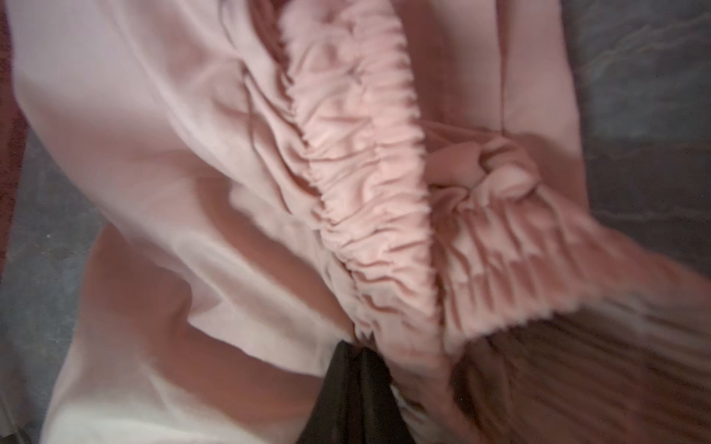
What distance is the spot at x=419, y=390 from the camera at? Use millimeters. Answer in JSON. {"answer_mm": 69}
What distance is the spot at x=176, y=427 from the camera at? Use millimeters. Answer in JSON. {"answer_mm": 96}
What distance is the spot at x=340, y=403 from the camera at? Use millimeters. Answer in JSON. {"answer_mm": 66}
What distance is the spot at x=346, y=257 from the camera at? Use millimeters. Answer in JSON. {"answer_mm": 73}
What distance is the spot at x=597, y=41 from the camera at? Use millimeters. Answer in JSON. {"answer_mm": 79}
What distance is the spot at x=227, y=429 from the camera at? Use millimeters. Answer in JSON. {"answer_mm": 91}
